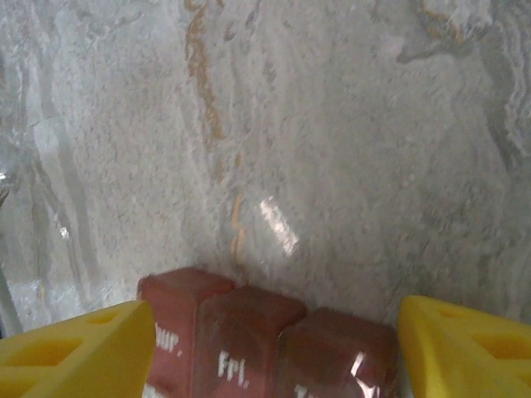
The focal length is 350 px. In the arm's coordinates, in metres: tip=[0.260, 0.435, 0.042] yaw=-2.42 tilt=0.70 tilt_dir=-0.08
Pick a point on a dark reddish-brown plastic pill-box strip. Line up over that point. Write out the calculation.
Dark reddish-brown plastic pill-box strip: at (336, 355)
Where the gripper would land: (313, 293)
Gap right in the image ≈ 0.015 m
Gap up in the image ≈ -0.009 m
Image right, in the arm's axes = (cos(yaw), sin(yaw)) = (cos(-2.42), sin(-2.42)) = (-0.751, -0.661)
Image up, in the arm's axes = (-sin(yaw), cos(yaw)) = (0.661, -0.751)
Move = gap right * image right + gap up * image up = 0.015 * (-0.751, -0.661) + (-0.009) * (0.661, -0.751) = (-0.017, -0.003) m
Goal = tip + move = (0.260, 0.435) + (-0.017, -0.003) = (0.243, 0.432) m
Distance to move = sqrt((-0.017)^2 + (-0.003)^2) = 0.017 m
Lined up before moving (within 0.02 m)? 0.017 < 0.02, so yes
